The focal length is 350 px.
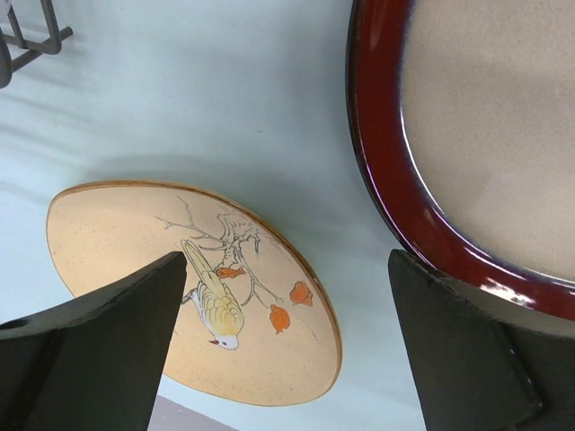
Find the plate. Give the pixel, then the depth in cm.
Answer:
(260,314), 22.8 cm

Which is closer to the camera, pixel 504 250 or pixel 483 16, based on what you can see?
pixel 483 16

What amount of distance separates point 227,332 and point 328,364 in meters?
0.079

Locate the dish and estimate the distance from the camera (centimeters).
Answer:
[476,135], 12.4 centimeters

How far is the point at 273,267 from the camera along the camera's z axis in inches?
7.58

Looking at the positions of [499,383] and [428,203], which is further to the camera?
[428,203]

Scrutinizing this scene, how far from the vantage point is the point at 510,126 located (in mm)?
119

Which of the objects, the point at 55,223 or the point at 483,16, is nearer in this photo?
the point at 483,16

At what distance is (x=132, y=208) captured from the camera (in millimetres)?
198

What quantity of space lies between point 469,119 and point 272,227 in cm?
9.9

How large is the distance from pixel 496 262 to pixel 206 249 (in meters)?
0.149

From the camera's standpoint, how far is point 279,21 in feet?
0.425

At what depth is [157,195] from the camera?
7.27 inches

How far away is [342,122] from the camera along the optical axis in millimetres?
145

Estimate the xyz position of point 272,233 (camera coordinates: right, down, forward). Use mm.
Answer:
(-9, 8, 176)

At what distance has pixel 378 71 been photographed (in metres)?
0.117

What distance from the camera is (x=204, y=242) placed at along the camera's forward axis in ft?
0.665

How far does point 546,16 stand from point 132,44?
15.3cm

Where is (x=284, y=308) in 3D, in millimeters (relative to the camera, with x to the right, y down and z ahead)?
(-4, 55, 214)
